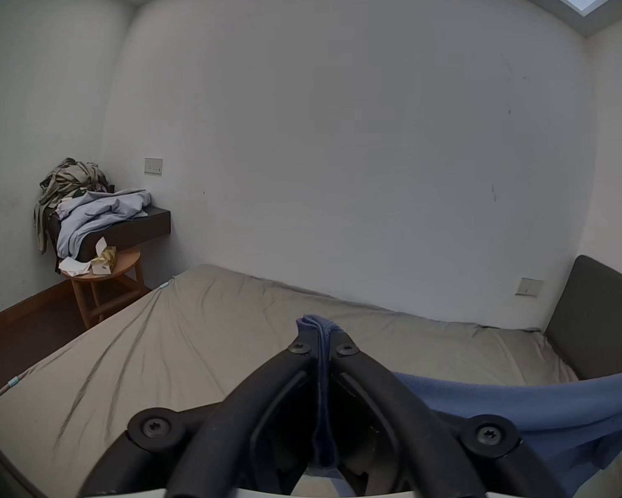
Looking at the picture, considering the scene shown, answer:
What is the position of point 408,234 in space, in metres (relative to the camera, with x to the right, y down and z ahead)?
(0.414, -0.059, 0.955)

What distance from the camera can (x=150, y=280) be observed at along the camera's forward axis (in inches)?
58.87

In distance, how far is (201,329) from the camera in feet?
2.57

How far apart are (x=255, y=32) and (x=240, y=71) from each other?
23.2 centimetres

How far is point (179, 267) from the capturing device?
1.35 m

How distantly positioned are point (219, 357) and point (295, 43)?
1.31 m

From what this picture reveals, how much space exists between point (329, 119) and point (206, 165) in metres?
0.67

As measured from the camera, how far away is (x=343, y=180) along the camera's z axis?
0.96 metres

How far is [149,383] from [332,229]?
2.937 feet

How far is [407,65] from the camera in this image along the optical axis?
0.74m

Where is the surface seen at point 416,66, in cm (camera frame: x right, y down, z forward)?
(43.3, -75.9, 72.9)

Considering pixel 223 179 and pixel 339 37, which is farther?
pixel 223 179

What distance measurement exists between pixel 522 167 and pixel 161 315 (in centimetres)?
163.7

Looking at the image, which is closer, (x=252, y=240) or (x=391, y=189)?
(x=391, y=189)

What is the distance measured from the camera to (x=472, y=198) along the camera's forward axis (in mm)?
836

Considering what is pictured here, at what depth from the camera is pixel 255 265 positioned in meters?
1.19

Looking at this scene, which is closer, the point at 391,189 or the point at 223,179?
the point at 391,189

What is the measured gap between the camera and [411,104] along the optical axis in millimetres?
791

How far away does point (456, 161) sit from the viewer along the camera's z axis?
2.662 feet

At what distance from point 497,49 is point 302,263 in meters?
1.42

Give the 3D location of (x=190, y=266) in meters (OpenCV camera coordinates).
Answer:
(-0.725, 0.117, 1.324)
